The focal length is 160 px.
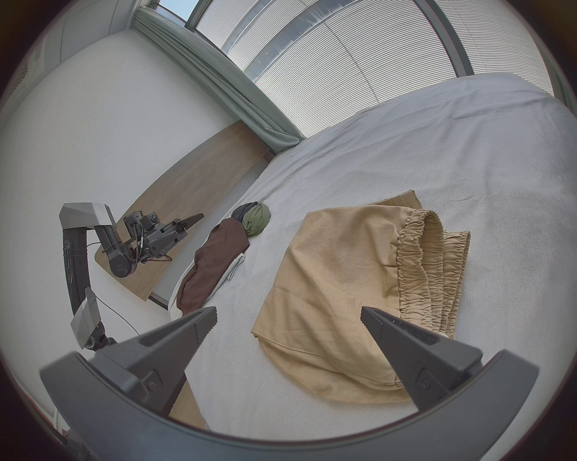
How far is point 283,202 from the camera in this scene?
1.698 ft

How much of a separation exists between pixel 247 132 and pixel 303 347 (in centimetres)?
149.4

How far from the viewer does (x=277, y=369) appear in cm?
16.4

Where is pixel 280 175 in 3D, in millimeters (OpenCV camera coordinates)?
(-37, -282, 761)

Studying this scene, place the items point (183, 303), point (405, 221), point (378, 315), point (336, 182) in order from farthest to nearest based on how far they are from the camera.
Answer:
point (183, 303) > point (336, 182) > point (405, 221) > point (378, 315)

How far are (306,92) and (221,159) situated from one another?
0.795 meters

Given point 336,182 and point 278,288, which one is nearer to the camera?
point 278,288

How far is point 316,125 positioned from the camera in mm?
1079

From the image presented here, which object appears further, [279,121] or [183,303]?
[279,121]

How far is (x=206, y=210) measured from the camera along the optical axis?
3.069 feet

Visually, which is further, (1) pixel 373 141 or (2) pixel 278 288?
(1) pixel 373 141

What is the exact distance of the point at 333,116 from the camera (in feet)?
3.177

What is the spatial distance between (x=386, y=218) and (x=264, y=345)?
0.748ft

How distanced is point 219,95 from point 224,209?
955mm

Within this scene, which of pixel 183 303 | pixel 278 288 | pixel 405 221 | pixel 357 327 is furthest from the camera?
pixel 183 303

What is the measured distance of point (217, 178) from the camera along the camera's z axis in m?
1.003

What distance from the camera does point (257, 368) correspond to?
18.0 centimetres

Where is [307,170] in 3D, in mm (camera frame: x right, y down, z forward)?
(74, -229, 570)

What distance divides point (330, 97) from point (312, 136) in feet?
1.047

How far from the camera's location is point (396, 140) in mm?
327

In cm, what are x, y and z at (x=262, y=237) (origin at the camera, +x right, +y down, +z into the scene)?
(-7.6, 1.9, 45.4)

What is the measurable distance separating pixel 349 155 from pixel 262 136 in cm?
99.3

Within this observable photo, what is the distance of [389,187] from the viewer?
248 mm
